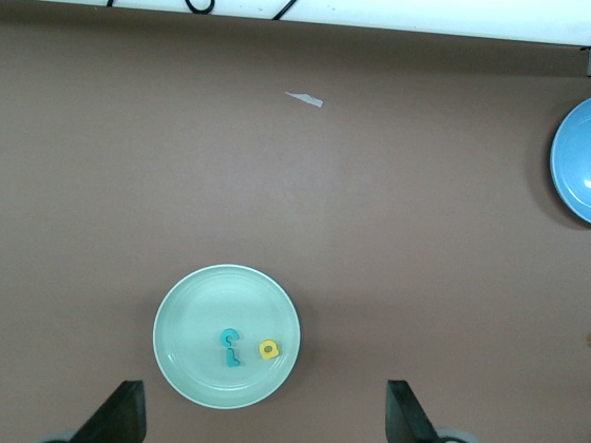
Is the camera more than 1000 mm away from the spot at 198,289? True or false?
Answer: False
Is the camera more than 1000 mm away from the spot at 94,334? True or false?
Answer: False
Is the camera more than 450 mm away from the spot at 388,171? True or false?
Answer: True
